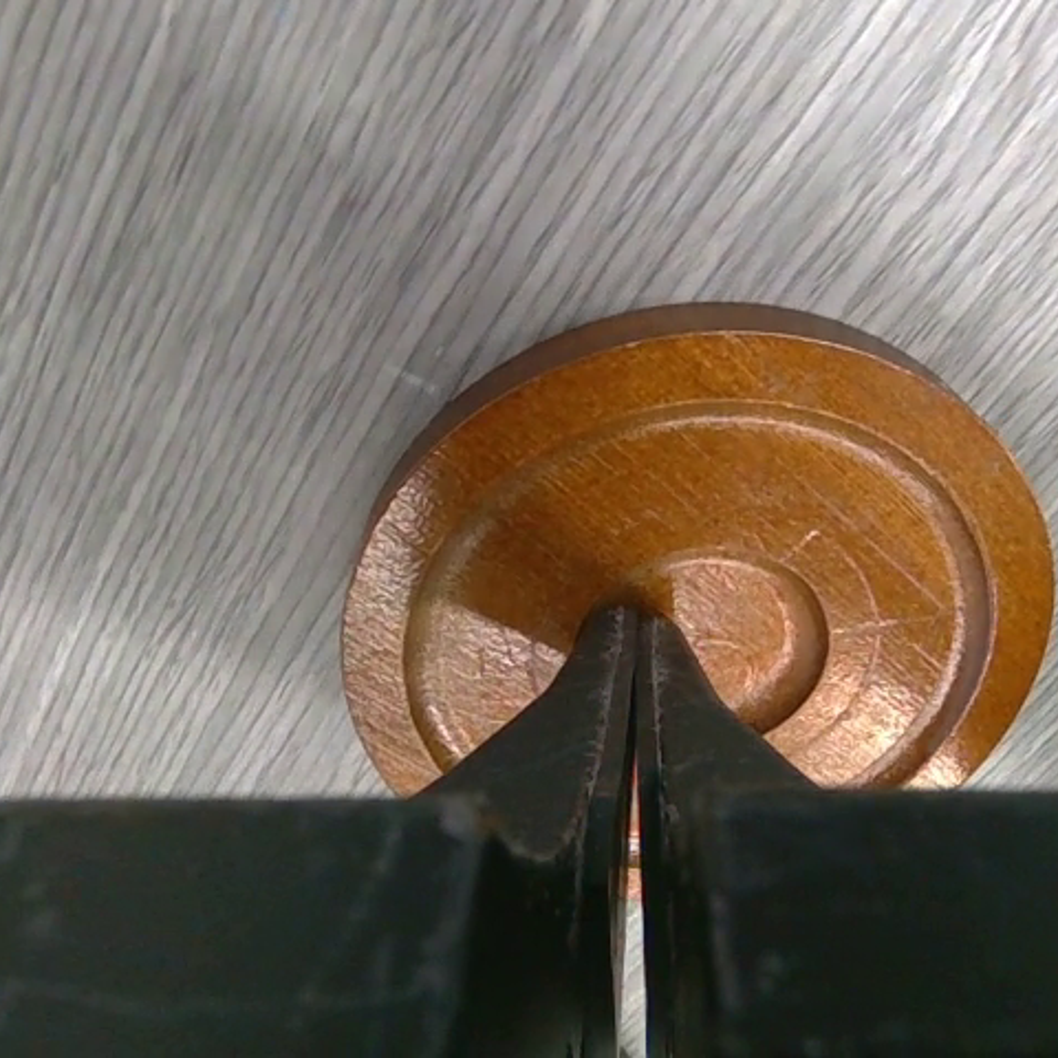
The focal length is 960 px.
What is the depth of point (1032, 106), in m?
0.120
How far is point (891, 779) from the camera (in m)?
0.161
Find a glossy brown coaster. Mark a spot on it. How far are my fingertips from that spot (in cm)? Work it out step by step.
Where the fingertips would meet: pixel (631, 640), depth ≈ 14.9 cm
Glossy brown coaster: pixel (713, 461), depth ≈ 13.2 cm
Forward = object depth - fingertip depth = 13.2 - 14.9 = -1.7 cm
Right of the fingertips ≈ 1.2 cm
Down from the fingertips ≈ -2.7 cm
Total distance = √(forward² + right² + down²) = √((-1.7)² + 1.2² + (-2.7)²) = 3.4 cm
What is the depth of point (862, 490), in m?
0.134
